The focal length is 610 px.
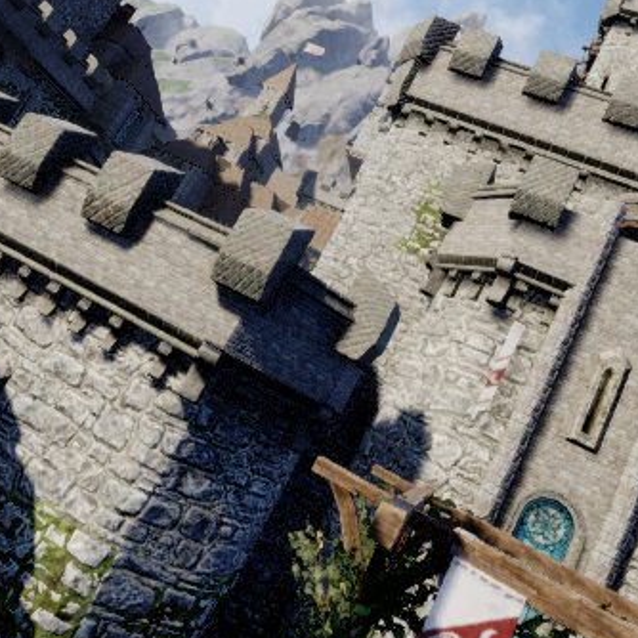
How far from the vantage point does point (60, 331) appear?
15.4 m

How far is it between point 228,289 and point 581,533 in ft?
34.8

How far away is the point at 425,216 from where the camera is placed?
22.0m

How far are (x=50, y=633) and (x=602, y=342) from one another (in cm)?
1488

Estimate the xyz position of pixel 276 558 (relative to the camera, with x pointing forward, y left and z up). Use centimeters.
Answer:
(1845, 119, -683)

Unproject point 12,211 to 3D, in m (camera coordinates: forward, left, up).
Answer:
(15.97, 7.93, 2.87)

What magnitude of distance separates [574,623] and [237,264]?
30.8ft

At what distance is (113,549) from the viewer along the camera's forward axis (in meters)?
14.0

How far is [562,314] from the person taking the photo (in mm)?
16435

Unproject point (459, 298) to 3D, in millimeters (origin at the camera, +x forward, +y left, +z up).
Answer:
(18701, -4359, 682)

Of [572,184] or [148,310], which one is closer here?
[148,310]

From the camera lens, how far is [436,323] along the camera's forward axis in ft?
62.4

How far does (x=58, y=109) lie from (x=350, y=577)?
49180 mm

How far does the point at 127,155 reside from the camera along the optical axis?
49.6 ft

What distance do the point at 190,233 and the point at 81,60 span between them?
39569mm

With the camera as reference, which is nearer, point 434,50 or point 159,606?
point 159,606

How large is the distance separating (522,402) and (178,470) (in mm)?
8818

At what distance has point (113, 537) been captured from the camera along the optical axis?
552 inches

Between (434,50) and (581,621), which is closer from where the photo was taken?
(581,621)

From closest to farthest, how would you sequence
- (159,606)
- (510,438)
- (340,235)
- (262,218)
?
(262,218) < (159,606) < (510,438) < (340,235)

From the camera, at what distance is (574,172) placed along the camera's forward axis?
16.8m

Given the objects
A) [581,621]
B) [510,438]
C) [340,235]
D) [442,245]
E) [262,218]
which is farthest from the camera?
[340,235]

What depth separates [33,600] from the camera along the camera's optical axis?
13936 millimetres
